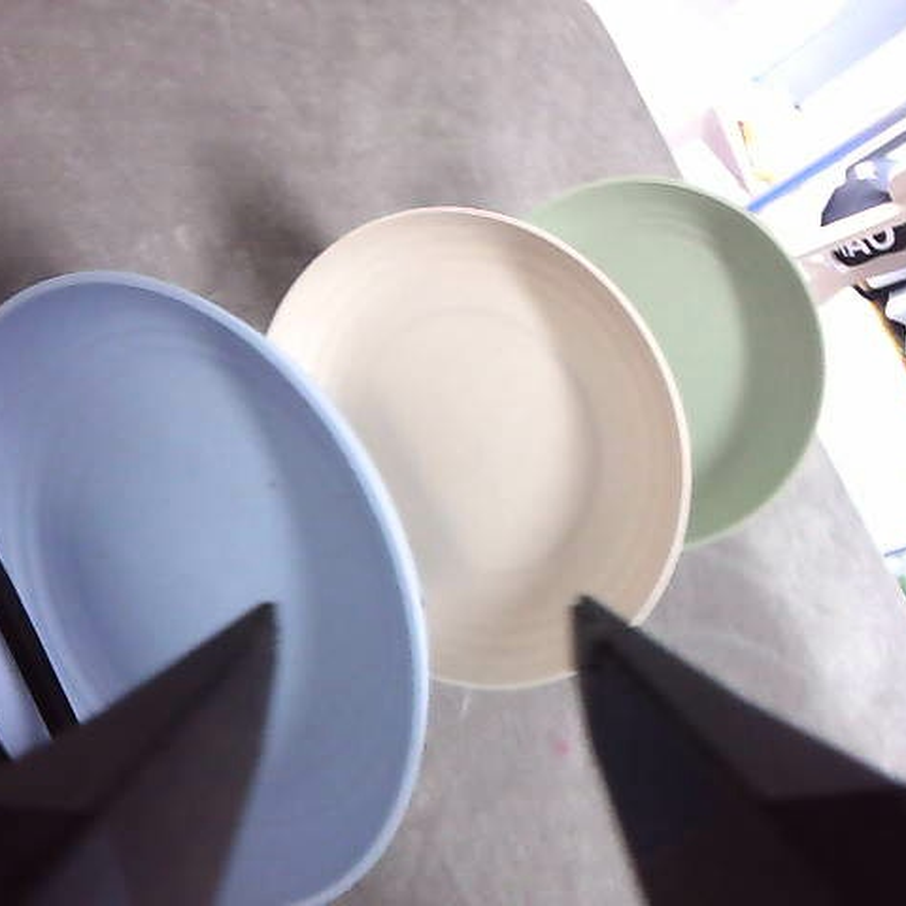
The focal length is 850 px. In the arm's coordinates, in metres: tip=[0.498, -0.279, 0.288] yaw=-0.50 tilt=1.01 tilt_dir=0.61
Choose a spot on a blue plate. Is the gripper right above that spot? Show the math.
Blue plate: pixel (168, 548)
Spot straight below the gripper: (10, 823)
Offset right in the picture ≈ 0.009 m
Offset up in the picture ≈ 0.075 m
Picture right, in the arm's axes = (cos(yaw), sin(yaw)) = (cos(-0.50), sin(-0.50)) = (0.878, -0.479)
Picture up, in the arm's axes = (-sin(yaw), cos(yaw)) = (0.479, 0.878)
Move = offset right × picture right + offset up × picture up = 0.009 × (0.878, -0.479) + 0.075 × (0.479, 0.878) = (0.044, 0.062) m
Target = tip + move = (0.498, -0.279) + (0.044, 0.062) = (0.542, -0.217) m
Distance to move = √(0.044² + 0.062²) = 0.076 m
Lined up (within 0.02 m)? 0.076 ≥ 0.02, so no
